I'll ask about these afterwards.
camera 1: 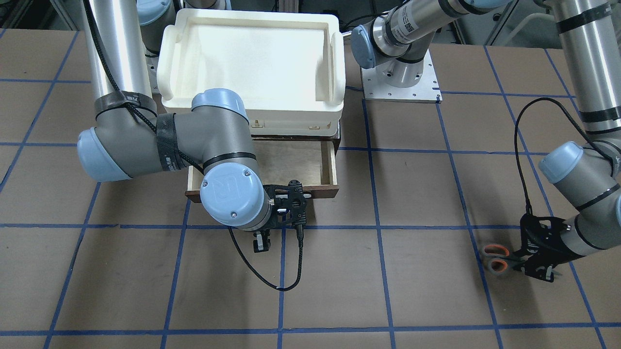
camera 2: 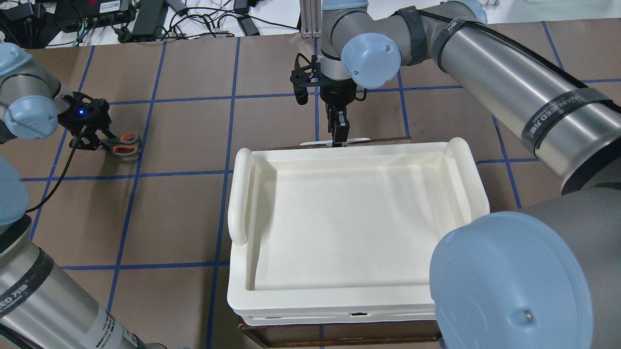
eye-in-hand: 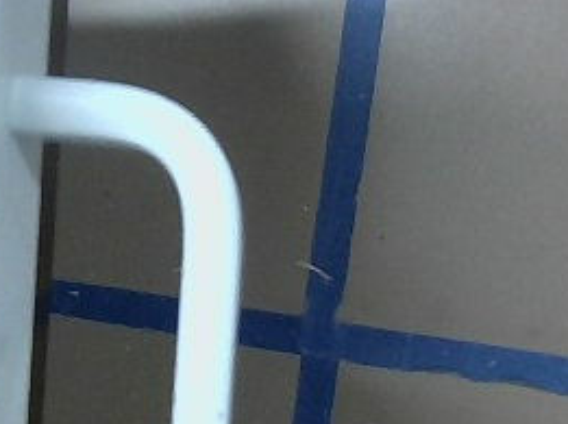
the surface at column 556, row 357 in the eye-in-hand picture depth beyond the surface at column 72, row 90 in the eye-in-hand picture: 109 millimetres
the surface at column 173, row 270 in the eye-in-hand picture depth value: 265 millimetres
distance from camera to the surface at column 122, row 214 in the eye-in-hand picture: 269 millimetres
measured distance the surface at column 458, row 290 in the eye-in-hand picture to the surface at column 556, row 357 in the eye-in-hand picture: 28 millimetres
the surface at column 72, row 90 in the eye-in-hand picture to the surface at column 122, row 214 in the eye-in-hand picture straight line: 139 millimetres
